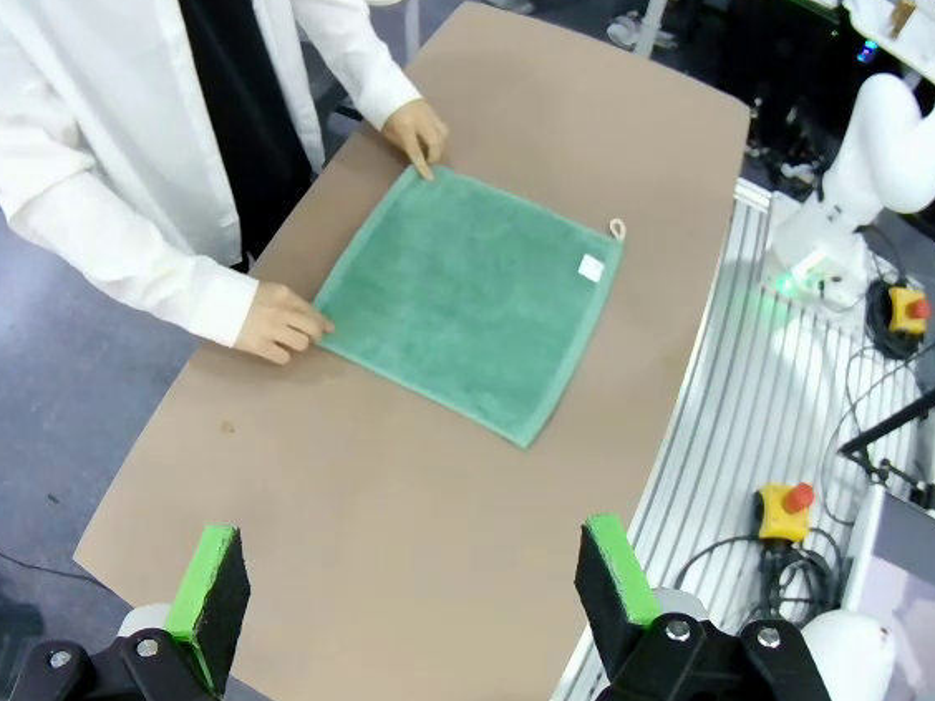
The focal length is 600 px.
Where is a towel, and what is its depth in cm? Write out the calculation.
Pixel: (468, 294)
Opposite edges: (356, 235), (582, 349)
Span in the image = √((582 − 356)² + (349 − 235)²) = 253 px
True span ≈ 34.8 cm
Distance = focal length × true span ÷ span in the image = 600 × 34.8 ÷ 253 = 82.5 cm
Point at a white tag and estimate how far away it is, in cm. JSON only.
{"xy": [592, 267], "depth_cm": 80.5}
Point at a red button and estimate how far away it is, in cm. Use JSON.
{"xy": [799, 499], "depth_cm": 71.2}
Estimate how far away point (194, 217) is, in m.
0.736
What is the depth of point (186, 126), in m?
0.609
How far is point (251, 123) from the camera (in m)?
0.725
